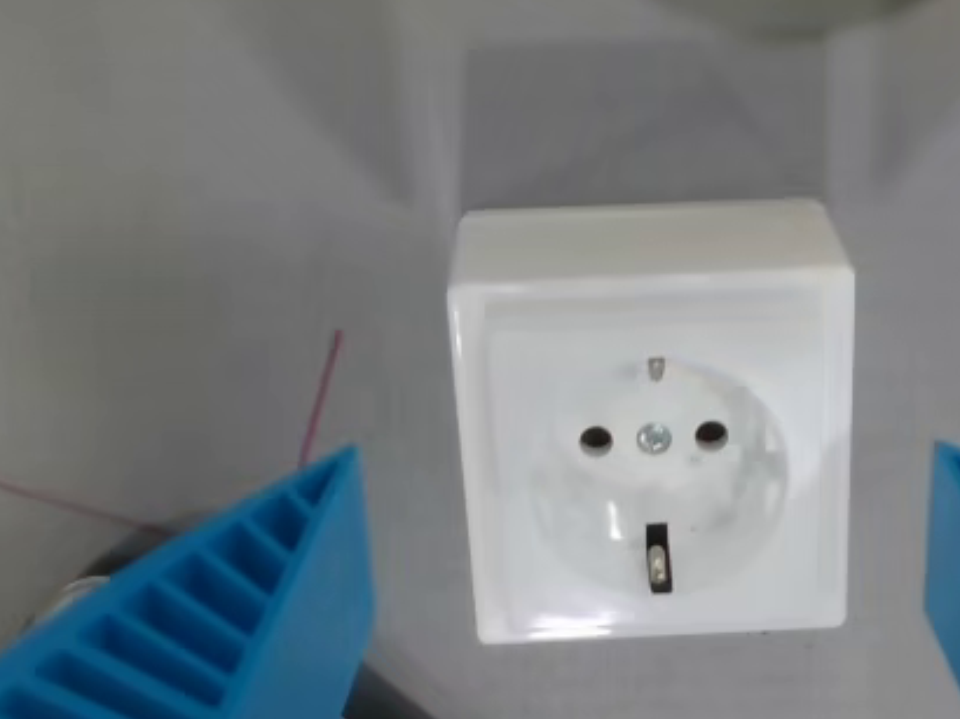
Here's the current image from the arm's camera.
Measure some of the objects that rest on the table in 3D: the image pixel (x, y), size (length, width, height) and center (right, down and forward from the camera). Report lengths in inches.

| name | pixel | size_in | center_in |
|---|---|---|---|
| white power socket | [654, 403] | [2.4, 2.3, 2.0] | [1.1, 0.3, 9.3] |

